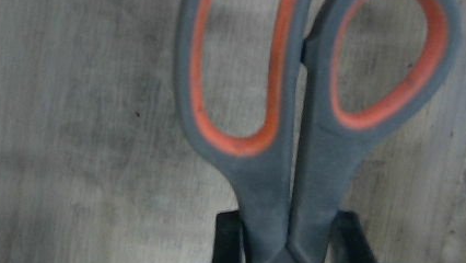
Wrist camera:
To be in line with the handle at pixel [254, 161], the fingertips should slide 1.0cm left.
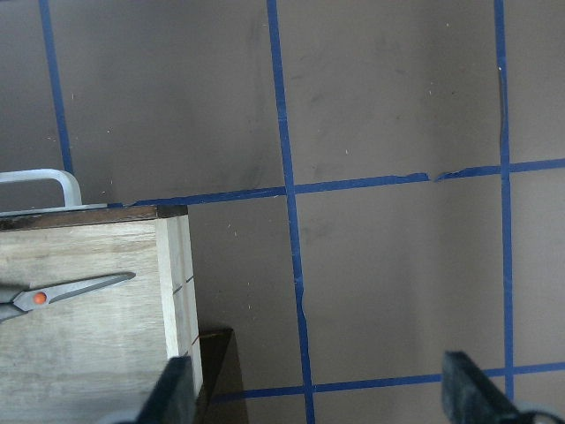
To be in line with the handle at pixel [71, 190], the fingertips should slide 17.6cm left.
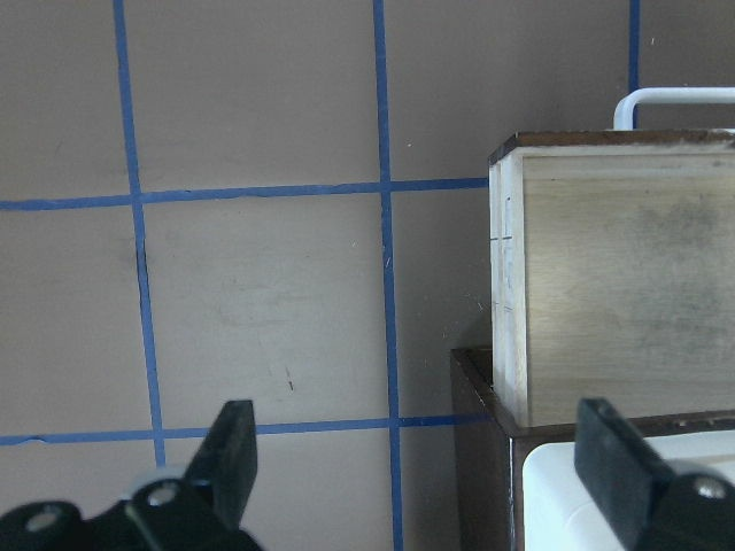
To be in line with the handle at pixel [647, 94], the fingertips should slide 16.8cm right.
